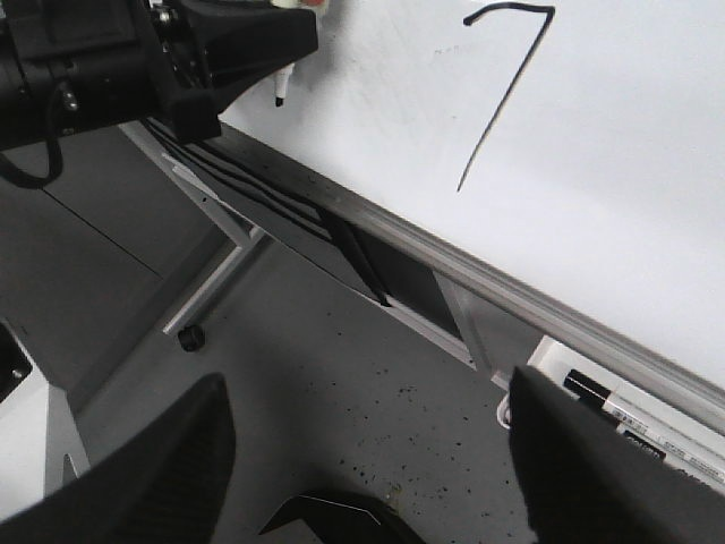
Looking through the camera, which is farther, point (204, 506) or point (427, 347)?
point (427, 347)

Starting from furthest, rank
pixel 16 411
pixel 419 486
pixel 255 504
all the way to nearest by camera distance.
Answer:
pixel 255 504
pixel 419 486
pixel 16 411

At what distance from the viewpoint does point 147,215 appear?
4.019ft

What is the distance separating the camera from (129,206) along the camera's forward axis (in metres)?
1.19

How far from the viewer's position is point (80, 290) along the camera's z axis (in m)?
1.23

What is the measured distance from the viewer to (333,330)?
1.29 m

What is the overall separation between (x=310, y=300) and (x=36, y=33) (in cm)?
112.9

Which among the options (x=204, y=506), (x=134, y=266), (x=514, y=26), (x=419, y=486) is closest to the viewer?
(x=204, y=506)

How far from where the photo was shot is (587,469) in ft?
0.25

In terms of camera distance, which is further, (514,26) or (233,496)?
(233,496)

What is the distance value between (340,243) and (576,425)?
53.9 centimetres

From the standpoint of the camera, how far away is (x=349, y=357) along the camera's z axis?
124.2 cm

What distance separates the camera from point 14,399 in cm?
50.7

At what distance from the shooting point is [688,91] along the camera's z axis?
215 mm

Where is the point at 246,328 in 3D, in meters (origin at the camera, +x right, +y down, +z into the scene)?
(-0.297, 0.167, 1.368)

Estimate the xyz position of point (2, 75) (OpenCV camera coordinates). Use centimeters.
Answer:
(-15.2, -7.7, 23.4)

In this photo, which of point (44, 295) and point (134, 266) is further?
point (134, 266)

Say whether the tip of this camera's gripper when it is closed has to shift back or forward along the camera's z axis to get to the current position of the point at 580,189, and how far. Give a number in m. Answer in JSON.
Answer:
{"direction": "forward", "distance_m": 0.138}

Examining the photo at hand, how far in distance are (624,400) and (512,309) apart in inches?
6.35

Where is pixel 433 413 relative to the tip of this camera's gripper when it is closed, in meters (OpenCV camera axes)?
(0.133, 0.276, 1.004)

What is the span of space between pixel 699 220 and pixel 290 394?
43.74 inches

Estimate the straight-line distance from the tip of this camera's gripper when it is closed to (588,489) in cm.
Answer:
5.1

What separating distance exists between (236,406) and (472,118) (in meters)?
1.13

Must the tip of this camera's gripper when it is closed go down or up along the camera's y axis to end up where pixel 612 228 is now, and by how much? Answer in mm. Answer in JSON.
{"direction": "up", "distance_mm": 46}

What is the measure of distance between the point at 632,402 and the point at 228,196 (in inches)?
25.21

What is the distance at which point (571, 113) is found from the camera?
0.25 m

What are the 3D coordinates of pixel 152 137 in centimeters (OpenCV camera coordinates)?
(-40.1, -22.9, 104.2)
